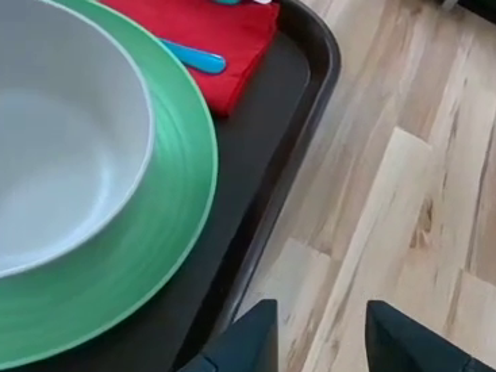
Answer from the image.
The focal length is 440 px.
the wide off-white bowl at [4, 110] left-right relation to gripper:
left
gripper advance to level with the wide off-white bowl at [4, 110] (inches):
7
